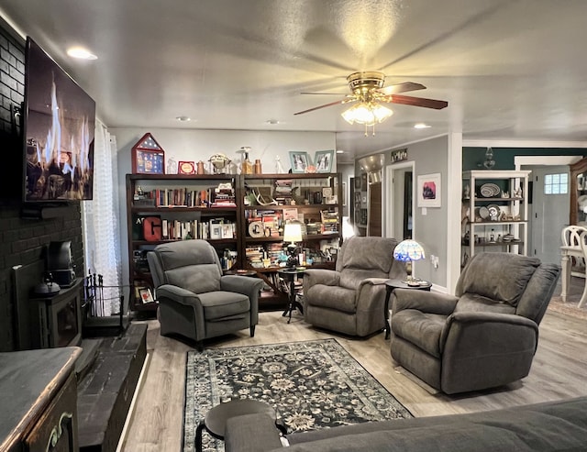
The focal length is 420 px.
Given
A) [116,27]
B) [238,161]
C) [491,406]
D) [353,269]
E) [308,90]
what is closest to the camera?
[116,27]

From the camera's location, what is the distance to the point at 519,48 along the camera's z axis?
2580 millimetres

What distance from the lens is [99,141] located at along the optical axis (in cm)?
404

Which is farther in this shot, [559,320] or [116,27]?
[559,320]

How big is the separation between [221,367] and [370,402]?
126cm

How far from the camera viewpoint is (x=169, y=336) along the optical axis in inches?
165

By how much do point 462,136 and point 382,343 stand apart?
375cm

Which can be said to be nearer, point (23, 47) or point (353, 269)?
point (23, 47)

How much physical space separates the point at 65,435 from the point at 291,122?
13.2ft

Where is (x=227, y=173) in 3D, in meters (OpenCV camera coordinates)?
(-0.83, -0.65, 5.24)

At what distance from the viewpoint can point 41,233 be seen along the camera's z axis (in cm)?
261

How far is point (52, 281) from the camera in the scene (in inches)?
99.3

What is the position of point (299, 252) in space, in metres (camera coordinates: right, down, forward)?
(0.08, 0.35, 5.50)

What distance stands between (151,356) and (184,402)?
101 cm

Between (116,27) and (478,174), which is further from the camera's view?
(478,174)

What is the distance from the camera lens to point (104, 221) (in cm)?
416

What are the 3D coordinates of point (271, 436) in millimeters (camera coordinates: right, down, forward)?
(-60, 592, 1178)

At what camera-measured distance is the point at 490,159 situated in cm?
646

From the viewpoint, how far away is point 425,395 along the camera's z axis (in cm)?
291

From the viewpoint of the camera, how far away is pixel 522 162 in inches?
270

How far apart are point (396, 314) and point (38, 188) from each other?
8.57 feet

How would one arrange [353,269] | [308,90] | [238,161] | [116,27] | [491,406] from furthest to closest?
[238,161]
[353,269]
[308,90]
[491,406]
[116,27]

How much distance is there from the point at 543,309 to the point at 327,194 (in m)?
3.13
